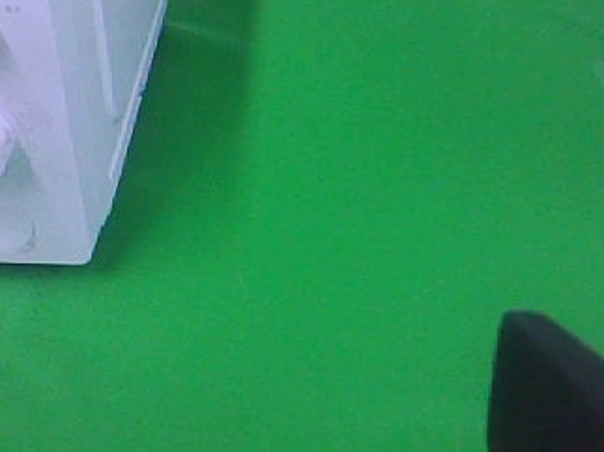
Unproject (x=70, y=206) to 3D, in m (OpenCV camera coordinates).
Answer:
(-0.121, -0.010, 0.484)

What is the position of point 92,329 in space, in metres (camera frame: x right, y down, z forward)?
(-0.113, 0.056, 0.507)

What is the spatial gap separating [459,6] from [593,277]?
27.7 centimetres

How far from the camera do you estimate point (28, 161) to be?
1.515 ft

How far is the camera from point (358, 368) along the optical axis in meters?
0.499

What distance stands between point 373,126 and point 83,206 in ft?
0.747

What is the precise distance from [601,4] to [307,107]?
10.54 inches

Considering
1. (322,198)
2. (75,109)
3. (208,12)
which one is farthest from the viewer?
(208,12)

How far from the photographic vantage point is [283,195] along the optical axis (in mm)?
584

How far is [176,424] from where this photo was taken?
1.543 feet

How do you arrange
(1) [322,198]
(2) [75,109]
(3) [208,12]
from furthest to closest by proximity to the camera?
(3) [208,12], (1) [322,198], (2) [75,109]

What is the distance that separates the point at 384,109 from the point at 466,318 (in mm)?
181

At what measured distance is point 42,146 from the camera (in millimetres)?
455

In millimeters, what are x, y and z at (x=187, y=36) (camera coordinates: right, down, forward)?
(-87, -145, 700)

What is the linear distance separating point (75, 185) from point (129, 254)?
82mm

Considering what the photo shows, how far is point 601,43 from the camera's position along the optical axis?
70.5 cm

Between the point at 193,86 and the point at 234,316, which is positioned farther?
the point at 193,86

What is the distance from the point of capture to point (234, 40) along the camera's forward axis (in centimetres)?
70.0

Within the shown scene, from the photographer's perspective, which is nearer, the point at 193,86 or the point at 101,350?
the point at 101,350

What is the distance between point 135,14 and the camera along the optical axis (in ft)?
1.934

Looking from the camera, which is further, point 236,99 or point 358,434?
point 236,99

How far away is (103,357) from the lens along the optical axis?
0.495 meters

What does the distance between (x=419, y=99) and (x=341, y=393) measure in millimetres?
247
